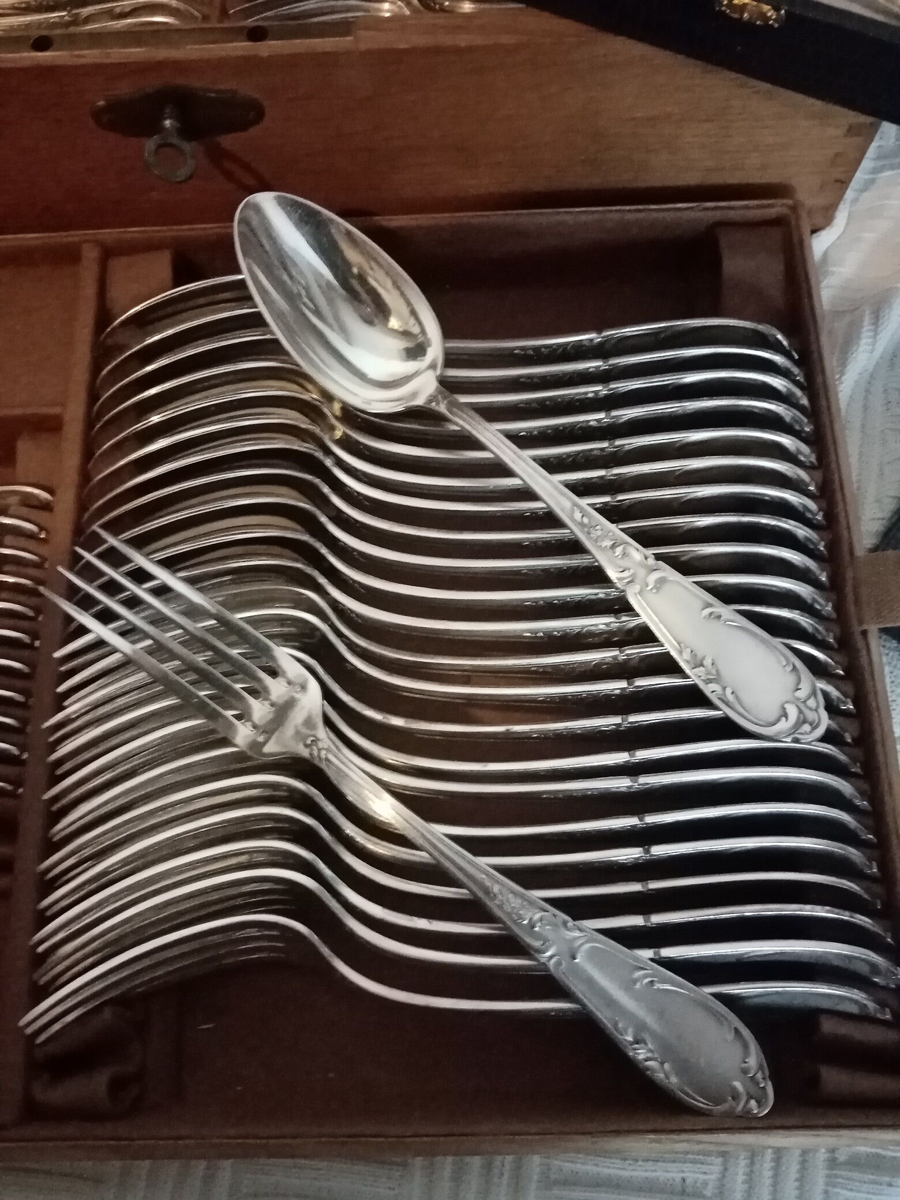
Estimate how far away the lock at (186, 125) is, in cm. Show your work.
Opposite edges: (90, 113), (265, 113)
Actual span across the line of sight: about 4.9 cm
Apparent span = 265 - 90 = 175 px
Focal length: about 900 px
Distance = focal length * actual span / apparent span = 900 * 4.9 / 175 = 25.2 cm
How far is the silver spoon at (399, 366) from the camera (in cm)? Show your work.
Opposite edges: (240, 206), (782, 740)
Actual span across the line of sight: about 21.0 cm
Apparent span = sqrt((782 - 240)^2 + (740 - 206)^2) = 761 px
Distance = focal length * actual span / apparent span = 900 * 21.0 / 761 = 24.8 cm
